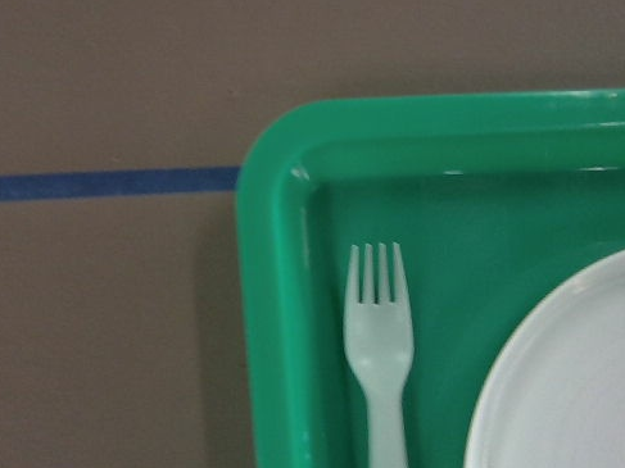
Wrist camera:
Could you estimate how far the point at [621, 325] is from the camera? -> 22.5 cm.
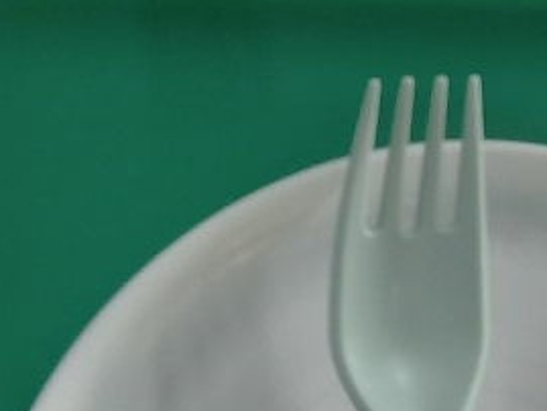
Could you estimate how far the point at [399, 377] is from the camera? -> 16.5 cm.
